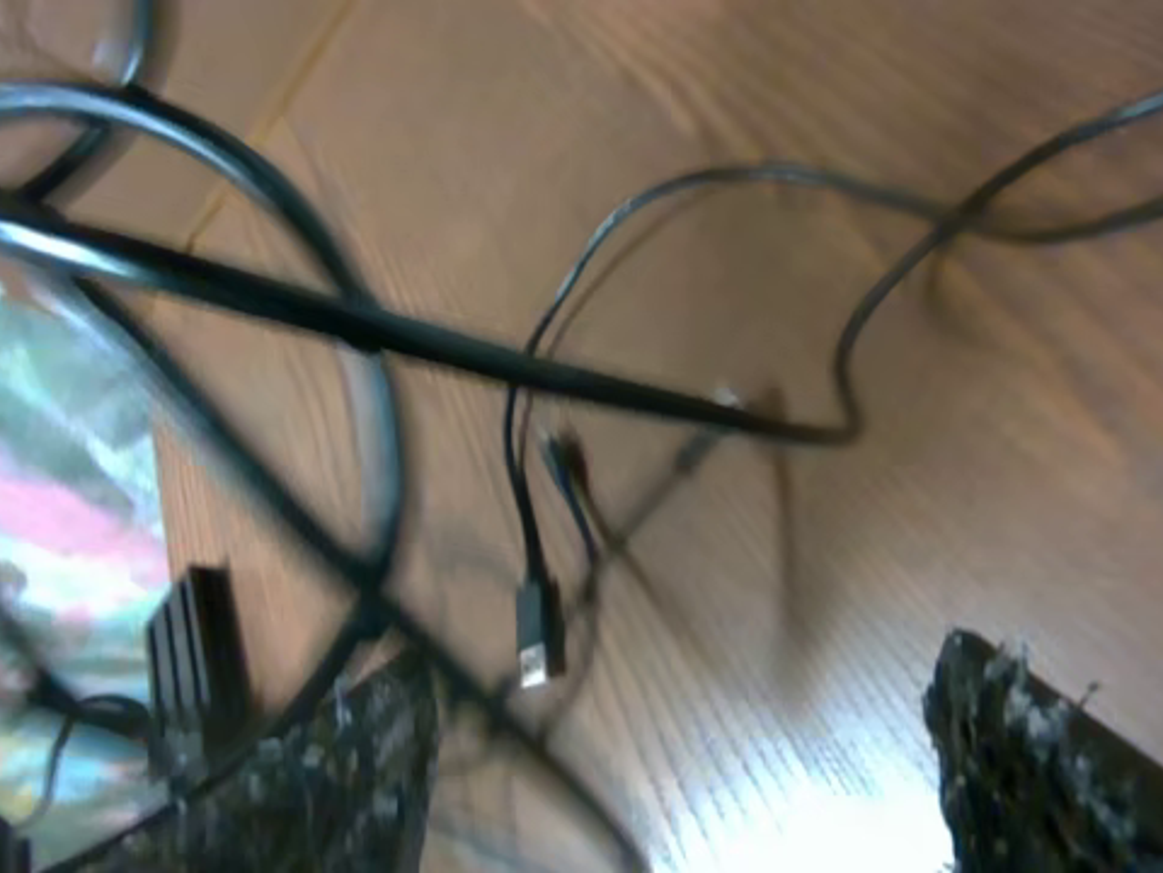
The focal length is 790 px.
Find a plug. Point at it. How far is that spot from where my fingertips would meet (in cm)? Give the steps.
Where the fingertips would meet: pixel (662, 722), depth: about 9.5 cm
Plug: pixel (539, 602), depth: about 32.1 cm
Forward = object depth - fingertip depth = 32.1 - 9.5 = 22.6 cm
Right of the fingertips: about -5.1 cm
Down from the fingertips: about 3.4 cm
Total distance = sqrt(forward^2 + right^2 + down^2) = sqrt(22.6^2 + (-5.1)^2 + 3.4^2) = 23.4 cm
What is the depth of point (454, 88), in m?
0.488
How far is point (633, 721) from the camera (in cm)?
28.0
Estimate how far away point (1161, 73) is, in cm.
23.1
